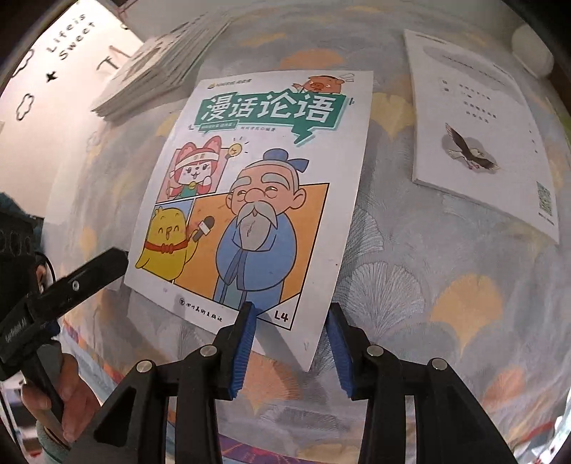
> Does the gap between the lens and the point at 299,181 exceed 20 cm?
No
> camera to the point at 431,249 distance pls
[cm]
~10.1 cm
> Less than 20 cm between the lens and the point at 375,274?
Yes
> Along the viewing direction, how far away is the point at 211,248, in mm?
~132 mm
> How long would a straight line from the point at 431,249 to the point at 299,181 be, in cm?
~8.4 cm
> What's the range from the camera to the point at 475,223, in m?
~0.094 m
